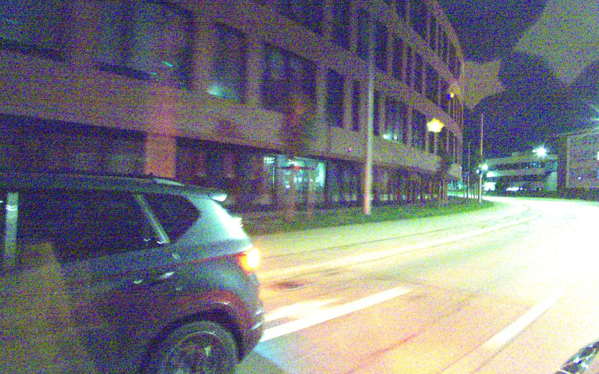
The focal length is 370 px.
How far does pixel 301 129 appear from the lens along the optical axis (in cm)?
1389

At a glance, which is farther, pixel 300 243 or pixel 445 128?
pixel 445 128

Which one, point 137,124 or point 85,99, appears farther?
point 137,124

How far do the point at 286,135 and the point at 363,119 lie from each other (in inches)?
370

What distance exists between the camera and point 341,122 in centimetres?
2060

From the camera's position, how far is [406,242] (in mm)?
9681

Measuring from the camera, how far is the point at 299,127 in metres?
14.1

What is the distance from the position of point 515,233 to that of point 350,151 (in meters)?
9.37

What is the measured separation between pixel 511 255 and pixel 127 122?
11.6m

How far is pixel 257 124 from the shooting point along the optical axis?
51.2 feet

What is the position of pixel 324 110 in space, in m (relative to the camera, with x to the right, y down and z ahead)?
(1.25, -3.77, 19.09)

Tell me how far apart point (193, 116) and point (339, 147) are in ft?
29.9

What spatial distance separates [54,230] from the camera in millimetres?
2139

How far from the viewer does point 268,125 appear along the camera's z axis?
16044 mm

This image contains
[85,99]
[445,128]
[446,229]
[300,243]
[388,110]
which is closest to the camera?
[300,243]

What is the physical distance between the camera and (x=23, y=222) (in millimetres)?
2511

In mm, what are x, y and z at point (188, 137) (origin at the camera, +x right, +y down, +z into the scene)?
(-4644, -2013, 15263)

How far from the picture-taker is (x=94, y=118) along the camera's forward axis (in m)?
11.4

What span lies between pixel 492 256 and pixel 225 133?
9.84 m

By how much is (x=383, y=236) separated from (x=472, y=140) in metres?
66.0

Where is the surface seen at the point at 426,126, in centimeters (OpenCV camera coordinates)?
(1023, -473, 3092)

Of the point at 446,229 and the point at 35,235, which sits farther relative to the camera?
the point at 446,229

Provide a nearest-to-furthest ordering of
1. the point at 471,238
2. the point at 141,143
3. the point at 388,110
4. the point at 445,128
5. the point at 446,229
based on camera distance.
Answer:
the point at 471,238 < the point at 446,229 < the point at 141,143 < the point at 388,110 < the point at 445,128
